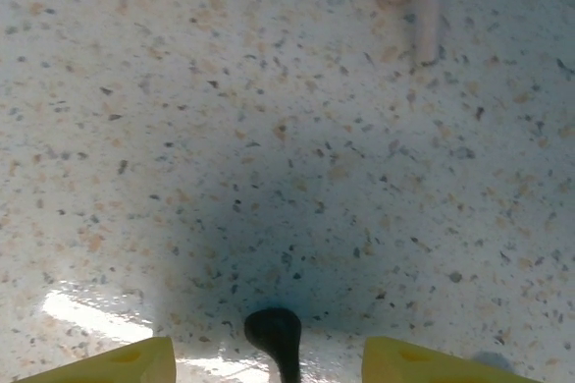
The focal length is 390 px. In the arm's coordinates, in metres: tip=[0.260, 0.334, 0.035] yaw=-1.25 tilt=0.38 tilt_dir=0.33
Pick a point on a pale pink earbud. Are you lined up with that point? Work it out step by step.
Pale pink earbud: pixel (428, 38)
Spot straight below the gripper: (268, 332)
Gap right in the picture ≈ 0.044 m
Gap up in the picture ≈ 0.079 m
Picture right, in the arm's axes = (cos(yaw), sin(yaw)) = (cos(-1.25), sin(-1.25)) = (0.315, -0.949)
Picture up, in the arm's axes = (-sin(yaw), cos(yaw)) = (0.949, 0.315)
Move = gap right × picture right + gap up × picture up = 0.044 × (0.315, -0.949) + 0.079 × (0.949, 0.315) = (0.089, -0.017) m
Goal = tip + move = (0.260, 0.334) + (0.089, -0.017) = (0.349, 0.317) m
Length of the move = √(0.089² + (-0.017)²) = 0.091 m
Lined up (within 0.02 m)? 0.091 ≥ 0.02, so no
